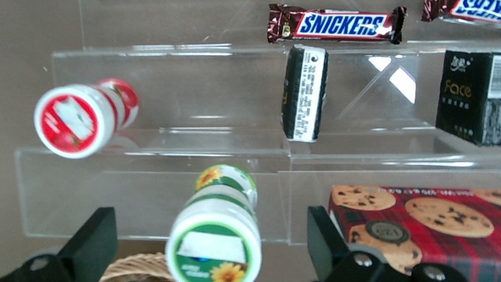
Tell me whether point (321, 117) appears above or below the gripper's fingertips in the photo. above
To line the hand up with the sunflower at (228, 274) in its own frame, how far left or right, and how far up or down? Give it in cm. 0.7 centimeters to the right / 5.2 centimeters down
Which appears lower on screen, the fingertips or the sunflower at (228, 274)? the sunflower at (228, 274)
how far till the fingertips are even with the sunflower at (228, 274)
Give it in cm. 2.5 centimeters
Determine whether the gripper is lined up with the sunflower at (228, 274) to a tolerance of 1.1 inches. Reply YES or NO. NO
